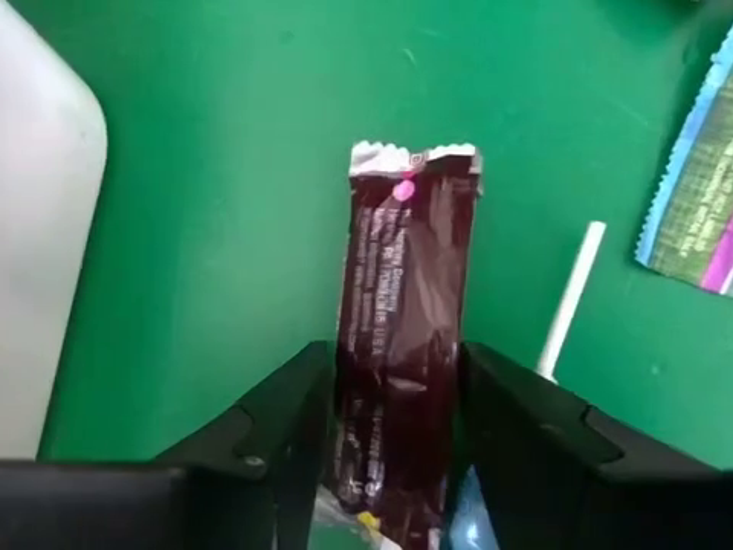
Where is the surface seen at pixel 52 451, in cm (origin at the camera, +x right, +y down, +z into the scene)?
(-7.9, 4.4, 11.7)

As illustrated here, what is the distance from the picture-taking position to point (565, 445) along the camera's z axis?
0.208ft

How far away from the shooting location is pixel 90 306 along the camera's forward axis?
119 mm

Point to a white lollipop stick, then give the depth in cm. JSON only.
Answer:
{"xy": [571, 291], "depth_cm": 11.1}

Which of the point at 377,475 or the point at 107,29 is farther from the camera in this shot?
the point at 107,29

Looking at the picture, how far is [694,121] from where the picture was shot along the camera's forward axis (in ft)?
0.374

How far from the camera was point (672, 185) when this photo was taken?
0.375ft

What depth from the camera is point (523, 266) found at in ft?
0.382

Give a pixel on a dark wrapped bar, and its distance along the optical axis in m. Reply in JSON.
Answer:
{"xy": [403, 262], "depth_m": 0.102}

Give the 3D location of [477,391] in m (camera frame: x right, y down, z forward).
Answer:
(0.020, 0.021, 0.091)

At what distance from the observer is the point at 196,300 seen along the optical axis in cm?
11.9

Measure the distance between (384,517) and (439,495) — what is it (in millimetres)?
12

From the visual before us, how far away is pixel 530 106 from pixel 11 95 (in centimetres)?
11.0

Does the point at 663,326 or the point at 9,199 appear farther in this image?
the point at 663,326

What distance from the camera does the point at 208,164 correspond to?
0.396 ft

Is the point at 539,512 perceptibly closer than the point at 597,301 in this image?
Yes

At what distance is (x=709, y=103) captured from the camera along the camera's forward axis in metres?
0.113

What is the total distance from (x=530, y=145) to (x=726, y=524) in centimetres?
9.3

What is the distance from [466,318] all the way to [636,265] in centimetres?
4.0
